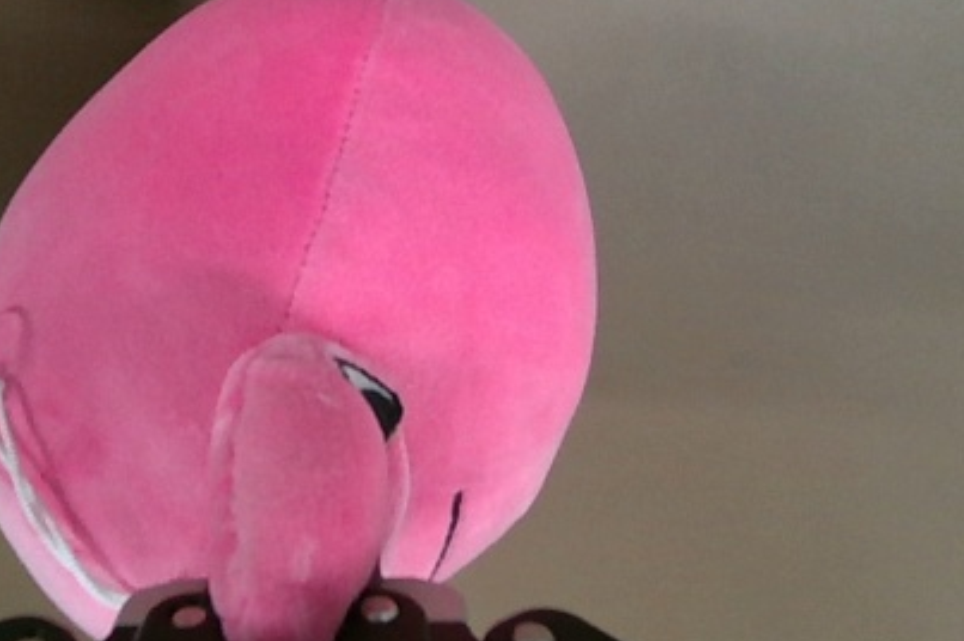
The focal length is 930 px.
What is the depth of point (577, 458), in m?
0.53
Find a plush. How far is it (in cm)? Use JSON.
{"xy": [269, 362], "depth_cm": 13.8}
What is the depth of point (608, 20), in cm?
44.7
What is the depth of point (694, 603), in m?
0.56
